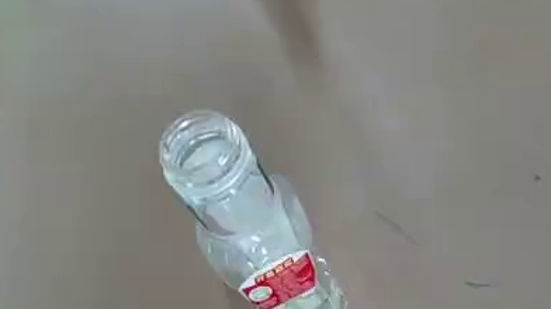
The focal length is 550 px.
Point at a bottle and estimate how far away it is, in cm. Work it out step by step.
Location: (255, 233)
Edge pixels: (202, 252), (297, 199)
Apparent size = √((297 - 202)² + (252 - 199)²) = 109 px
Physical size ≈ 5.9 cm
Depth = focal length · physical size / apparent size = 550 · 5.9 / 109 = 29.8 cm
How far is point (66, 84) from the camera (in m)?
0.624
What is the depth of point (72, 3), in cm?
72.4
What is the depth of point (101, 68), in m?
0.626
